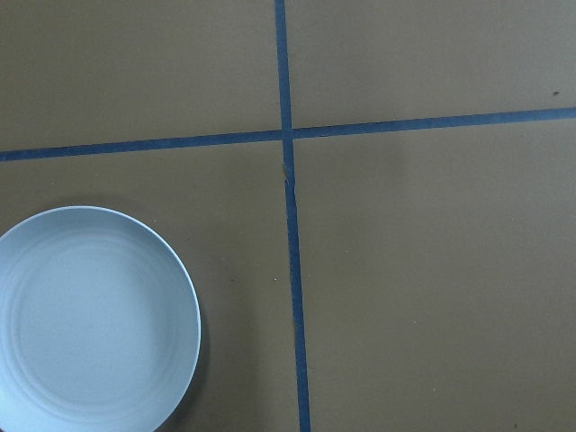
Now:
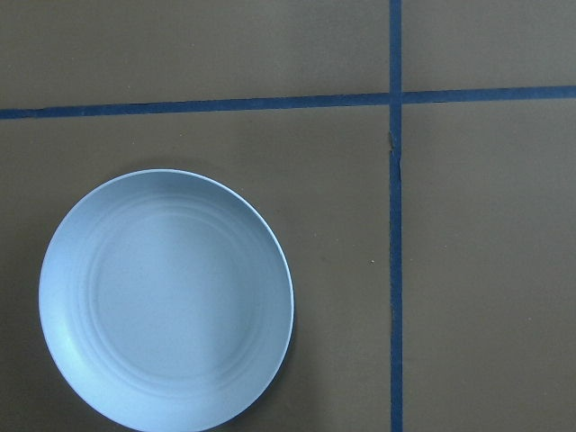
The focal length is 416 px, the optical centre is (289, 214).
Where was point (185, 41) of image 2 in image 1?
[99, 91]
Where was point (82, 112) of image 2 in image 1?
[3, 157]
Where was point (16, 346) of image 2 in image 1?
out of view
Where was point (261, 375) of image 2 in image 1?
[175, 393]
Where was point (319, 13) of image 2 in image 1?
[217, 64]
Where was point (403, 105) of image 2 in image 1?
[294, 140]
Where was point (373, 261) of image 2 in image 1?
[275, 279]
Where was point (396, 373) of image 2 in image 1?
[302, 381]
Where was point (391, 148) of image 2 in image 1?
[286, 178]
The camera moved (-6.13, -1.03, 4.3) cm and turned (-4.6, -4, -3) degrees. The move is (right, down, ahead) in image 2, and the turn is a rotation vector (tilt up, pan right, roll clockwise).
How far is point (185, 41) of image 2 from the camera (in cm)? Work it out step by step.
Same point in image 1: (99, 91)
Lens distortion: small
Corrected for the turn = (99, 91) rotated by (4.6, 4, 3) degrees = (136, 49)
Parallax in x = 136 - 185 = -49 px
Pixels from centre = 136 - 289 = -153 px
Depth = (focal length × move right - pixels from centre × move ahead) / parallax = (416 × (-6.13) - (-153) × 4.3) / (-49) = (-2550.08 - (-657.9)) / (-49) = -1892.18 / (-49) = 38.6 cm
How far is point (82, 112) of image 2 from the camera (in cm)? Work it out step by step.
Same point in image 1: (3, 157)
Lens distortion: small
Corrected for the turn = (3, 157) rotated by (4.6, 4, 3) degrees = (44, 112)
Parallax in x = 44 - 82 = -38 px
Pixels from centre = 44 - 289 = -245 px
Depth = (focal length × move right - pixels from centre × move ahead) / parallax = (416 × (-6.13) - (-245) × 4.3) / (-38) = (-2550.08 - (-1053.5)) / (-38) = -1496.58 / (-38) = 39.4 cm
